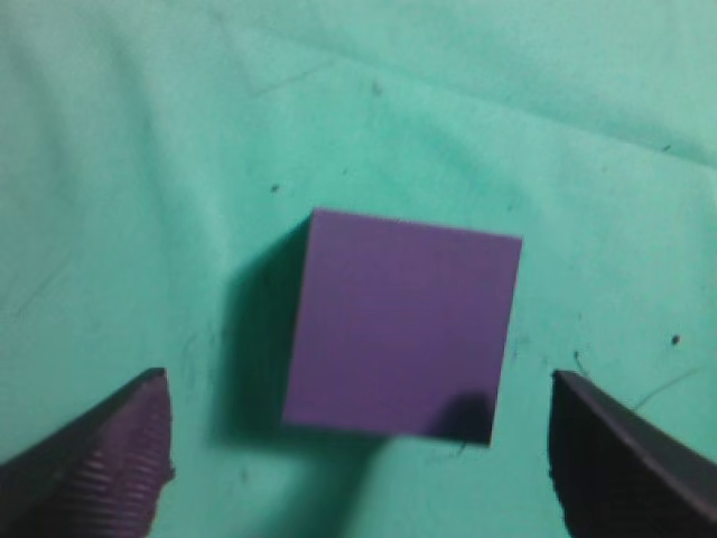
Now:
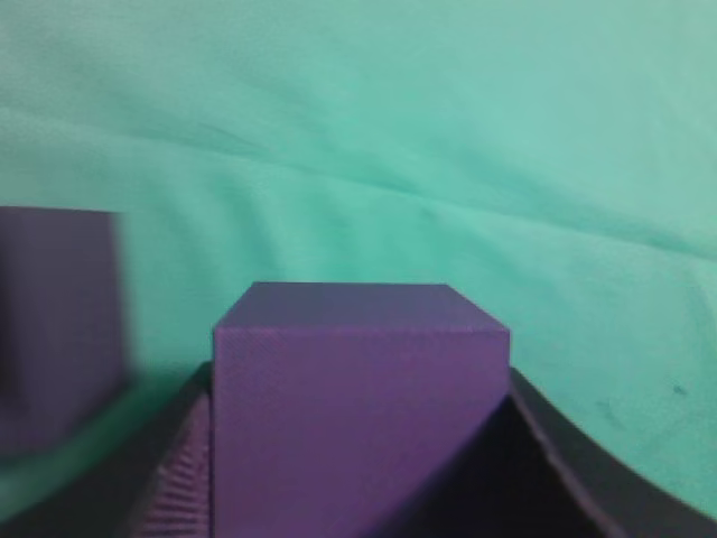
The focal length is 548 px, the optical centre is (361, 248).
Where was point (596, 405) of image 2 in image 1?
[571, 348]
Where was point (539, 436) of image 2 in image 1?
on the gripper
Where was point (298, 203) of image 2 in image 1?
[202, 61]
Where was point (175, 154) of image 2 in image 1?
out of view
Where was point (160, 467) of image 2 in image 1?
on the gripper
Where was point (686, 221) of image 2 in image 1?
[700, 120]
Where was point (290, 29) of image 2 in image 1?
out of view
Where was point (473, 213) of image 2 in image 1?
[431, 91]
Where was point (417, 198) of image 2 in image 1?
[359, 67]
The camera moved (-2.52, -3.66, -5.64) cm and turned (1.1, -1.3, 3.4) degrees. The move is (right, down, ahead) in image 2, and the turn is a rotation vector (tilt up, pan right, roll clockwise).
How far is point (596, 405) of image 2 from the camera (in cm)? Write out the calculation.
Match in image 1: (571, 348)
Lens distortion: small
With the camera's turn undone = (571, 348) rotated by (-1.1, 1.3, -3.4) degrees = (592, 347)
Disparity in y = 347 − 405 = -58 px
Pixels from centre = 347 − 248 = 99 px
Depth = (focal length × move down − pixels from centre × move ahead) ÷ disparity = (548 × (-3.66) − 99 × (-5.64)) ÷ (-58) = (-2005.68 − (-558.36)) ÷ (-58) = -1447.32 ÷ (-58) = 25.0 cm
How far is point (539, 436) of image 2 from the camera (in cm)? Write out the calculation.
Match in image 1: it moves with the camera, so can't triangulate
Depth by eye ≈ 8.9 cm
